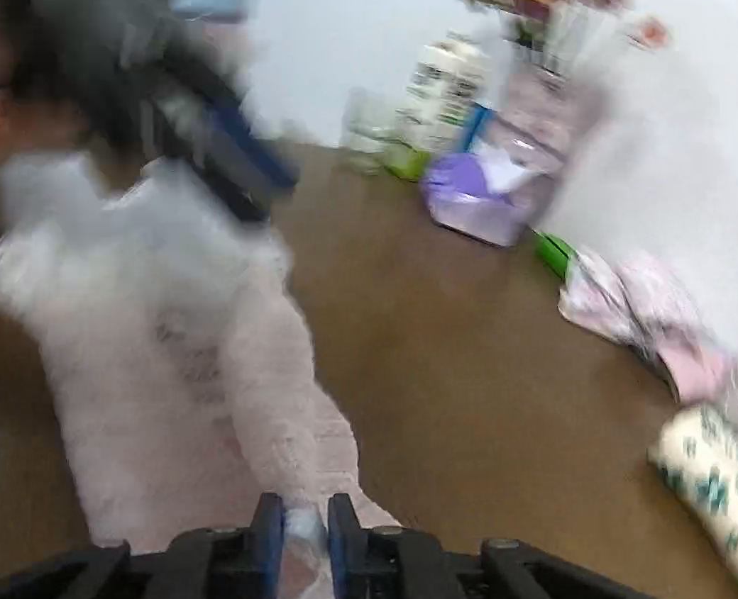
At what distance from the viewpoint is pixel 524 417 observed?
1.273ft

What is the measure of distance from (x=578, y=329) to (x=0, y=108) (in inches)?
21.91

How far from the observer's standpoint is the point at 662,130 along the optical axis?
25.89 inches

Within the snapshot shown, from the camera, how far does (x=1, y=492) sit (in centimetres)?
18.8

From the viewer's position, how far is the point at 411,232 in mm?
596

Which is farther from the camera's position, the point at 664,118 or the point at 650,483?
the point at 664,118

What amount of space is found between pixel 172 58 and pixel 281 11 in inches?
59.48

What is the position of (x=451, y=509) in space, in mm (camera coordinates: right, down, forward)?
(50, 120, 288)

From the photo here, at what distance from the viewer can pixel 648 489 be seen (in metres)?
0.373

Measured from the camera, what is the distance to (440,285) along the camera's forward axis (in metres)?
0.513

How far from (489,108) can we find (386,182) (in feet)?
0.741

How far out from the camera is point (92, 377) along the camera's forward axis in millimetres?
249

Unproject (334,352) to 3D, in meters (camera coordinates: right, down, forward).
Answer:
(-0.024, 0.037, 0.366)

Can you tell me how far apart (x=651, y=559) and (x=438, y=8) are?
105.6 cm

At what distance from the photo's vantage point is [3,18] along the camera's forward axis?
16.2cm

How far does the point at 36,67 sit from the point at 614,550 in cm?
42.8

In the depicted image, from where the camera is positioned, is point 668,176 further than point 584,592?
Yes

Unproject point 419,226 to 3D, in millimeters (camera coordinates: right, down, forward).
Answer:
(59, -87, 619)

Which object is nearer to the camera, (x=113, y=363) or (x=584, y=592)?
(x=584, y=592)

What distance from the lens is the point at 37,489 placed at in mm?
198

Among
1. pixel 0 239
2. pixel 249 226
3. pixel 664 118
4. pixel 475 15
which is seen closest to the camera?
pixel 249 226

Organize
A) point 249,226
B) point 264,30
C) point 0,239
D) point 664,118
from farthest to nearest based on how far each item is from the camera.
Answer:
point 264,30
point 664,118
point 0,239
point 249,226

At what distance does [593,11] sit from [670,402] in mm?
576
